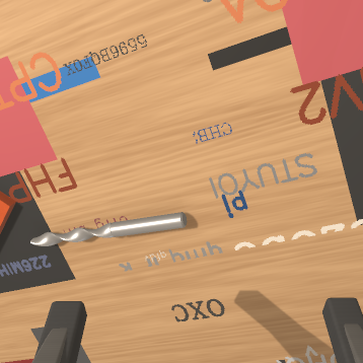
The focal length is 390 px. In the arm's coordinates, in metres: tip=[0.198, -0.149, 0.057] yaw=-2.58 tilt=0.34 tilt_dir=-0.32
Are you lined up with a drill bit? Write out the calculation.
Drill bit: pixel (116, 229)
Spot straight below the gripper: (226, 225)
Gap right in the picture ~ -0.044 m
Gap up in the picture ~ -0.004 m
Picture right, in the arm's axes = (cos(yaw), sin(yaw)) = (cos(-2.58), sin(-2.58)) = (-0.846, -0.533)
Picture up, in the arm's axes = (-sin(yaw), cos(yaw)) = (0.533, -0.846)
Move = gap right * picture right + gap up * picture up = -0.044 * (-0.846, -0.533) + (-0.004) * (0.533, -0.846) = (0.035, 0.027) m
Target = tip + move = (0.198, -0.149) + (0.035, 0.027) = (0.233, -0.122) m
Length of the move = sqrt(0.035**2 + 0.027**2) = 0.044 m
Lined up (within 0.02 m)? 0.044 >= 0.02, so no
